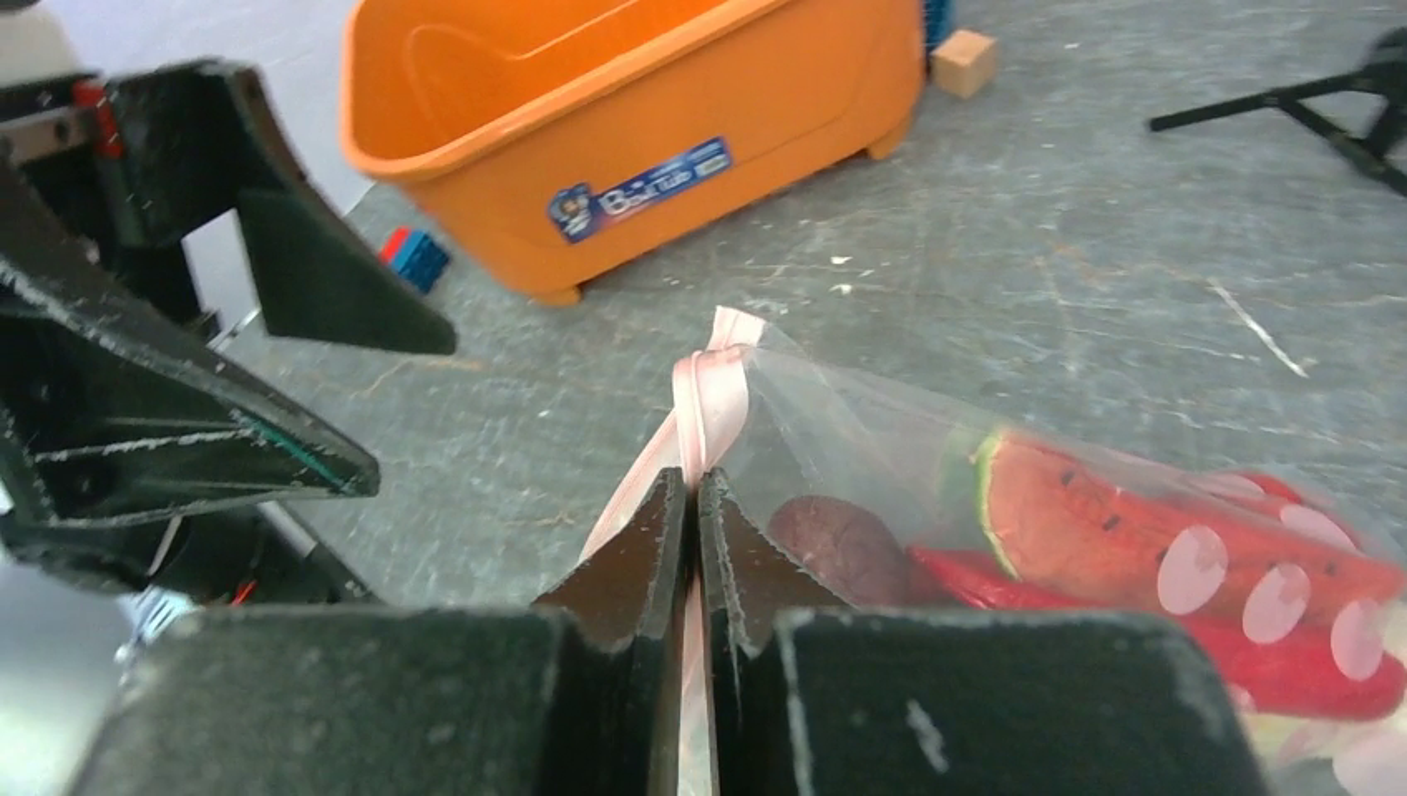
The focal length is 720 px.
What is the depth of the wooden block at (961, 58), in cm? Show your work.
True span ≈ 4.2 cm
Edge pixels: (946, 40), (985, 85)
Span in the image = √((985 - 946)² + (85 - 40)²) = 60 px
Distance from the camera = focal length × true span / span in the image = 720 × 4.2 / 60 = 50.4 cm
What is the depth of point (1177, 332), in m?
0.381
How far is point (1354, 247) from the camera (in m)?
0.371
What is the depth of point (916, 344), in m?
0.428
